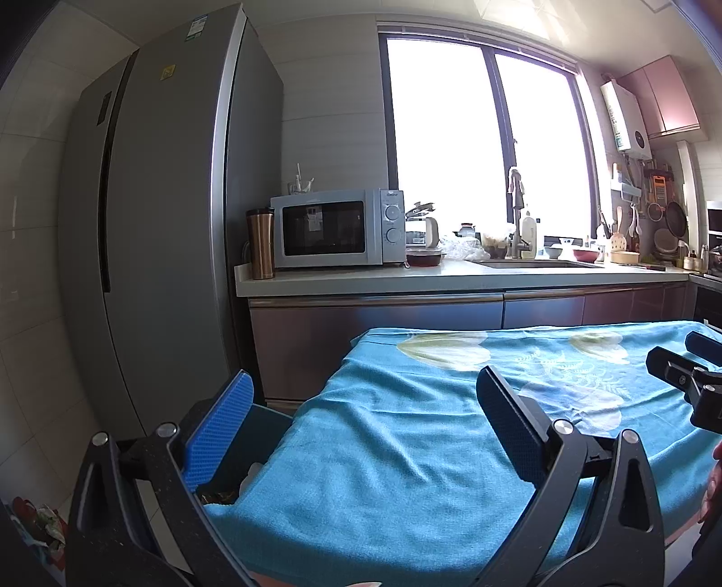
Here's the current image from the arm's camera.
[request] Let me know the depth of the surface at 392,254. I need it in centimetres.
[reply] 89.8 centimetres.
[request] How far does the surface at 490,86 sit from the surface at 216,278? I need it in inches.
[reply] 67.0 inches.
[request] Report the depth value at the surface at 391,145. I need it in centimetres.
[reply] 122.6 centimetres.
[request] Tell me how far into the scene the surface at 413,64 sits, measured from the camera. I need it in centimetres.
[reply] 116.7 centimetres.
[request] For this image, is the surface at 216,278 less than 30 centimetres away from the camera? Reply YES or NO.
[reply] NO.
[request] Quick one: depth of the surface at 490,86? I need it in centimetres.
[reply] 117.2 centimetres.
